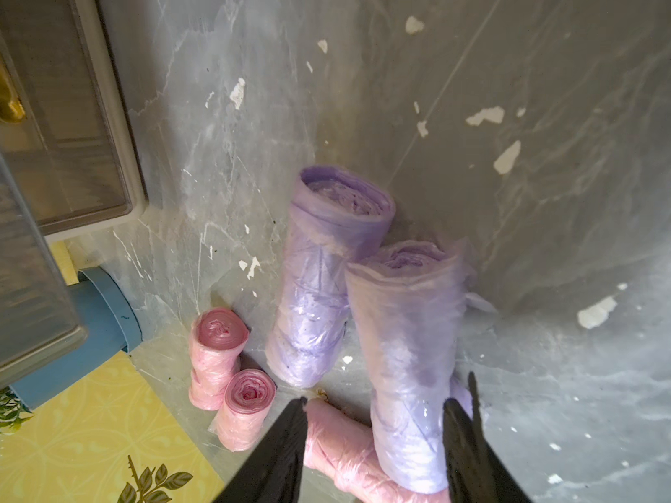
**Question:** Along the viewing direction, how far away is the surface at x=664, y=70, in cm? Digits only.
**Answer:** 5.7

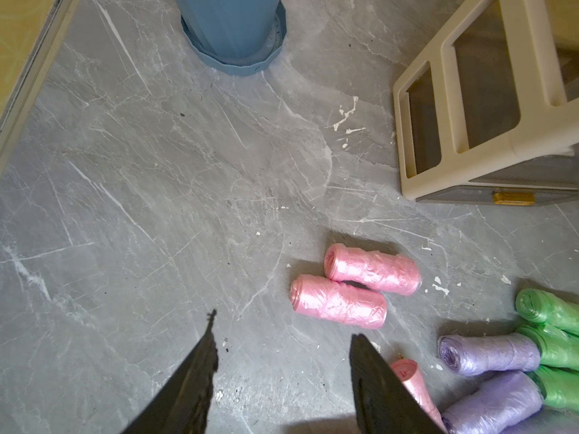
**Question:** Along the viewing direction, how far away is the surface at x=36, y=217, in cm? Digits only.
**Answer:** 24.3

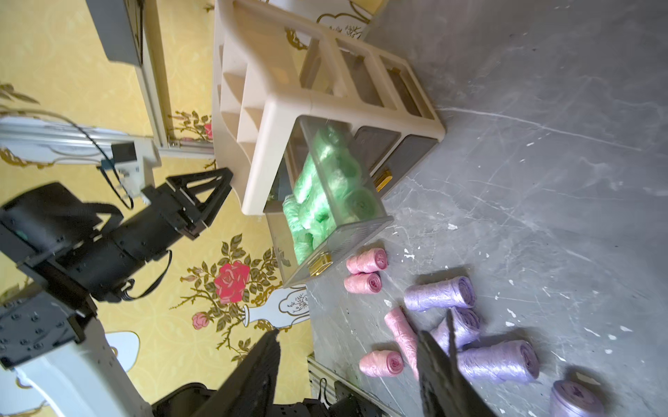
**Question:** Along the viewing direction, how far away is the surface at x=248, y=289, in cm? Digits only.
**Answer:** 79.9

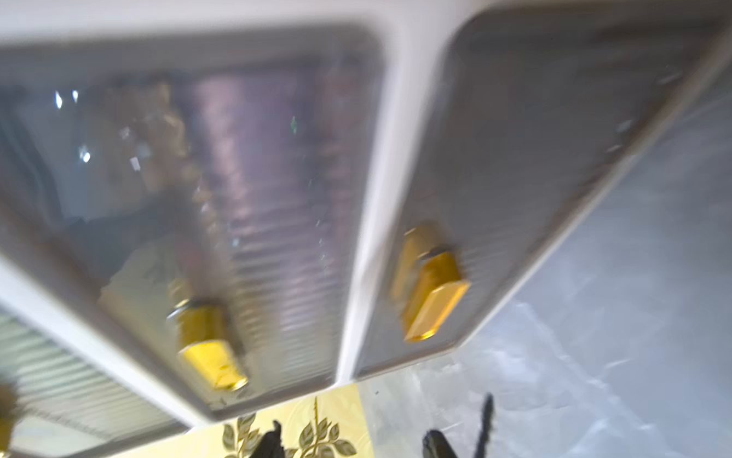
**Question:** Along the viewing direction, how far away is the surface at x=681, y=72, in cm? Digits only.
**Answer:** 8.8

